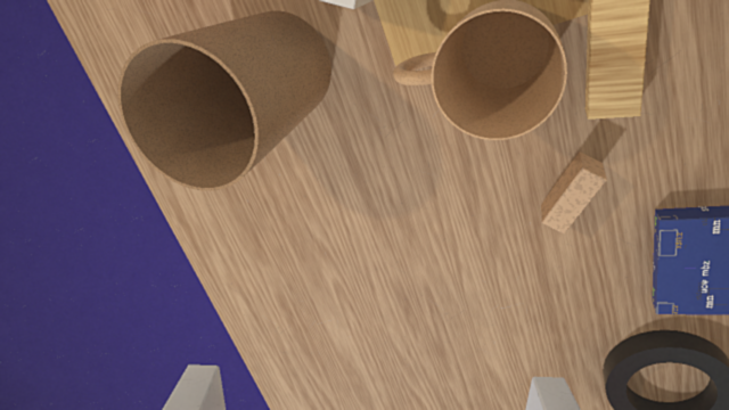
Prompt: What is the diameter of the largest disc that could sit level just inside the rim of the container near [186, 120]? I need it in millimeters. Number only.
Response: 100

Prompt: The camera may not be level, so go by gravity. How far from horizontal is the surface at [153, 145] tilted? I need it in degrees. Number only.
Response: 89

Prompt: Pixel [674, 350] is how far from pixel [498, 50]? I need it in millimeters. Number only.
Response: 314

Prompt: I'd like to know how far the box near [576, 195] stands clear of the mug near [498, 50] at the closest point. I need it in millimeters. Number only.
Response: 70

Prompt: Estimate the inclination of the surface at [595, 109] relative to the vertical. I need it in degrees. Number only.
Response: 89

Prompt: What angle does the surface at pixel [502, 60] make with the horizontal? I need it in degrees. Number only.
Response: 0

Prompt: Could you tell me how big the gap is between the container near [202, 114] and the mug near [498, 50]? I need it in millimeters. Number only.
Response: 70

